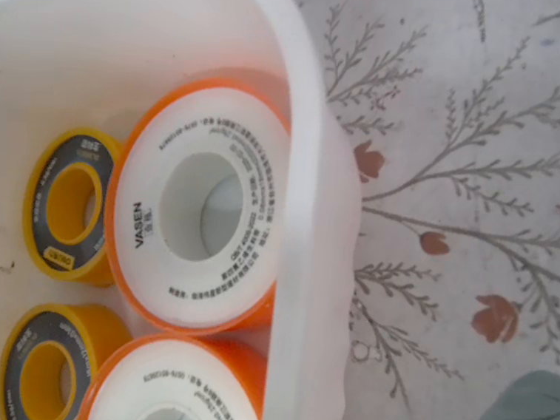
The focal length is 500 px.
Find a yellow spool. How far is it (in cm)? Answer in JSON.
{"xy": [67, 191], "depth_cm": 18.7}
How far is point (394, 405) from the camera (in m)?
0.141
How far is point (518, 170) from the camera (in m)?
0.132
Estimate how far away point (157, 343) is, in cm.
14.8
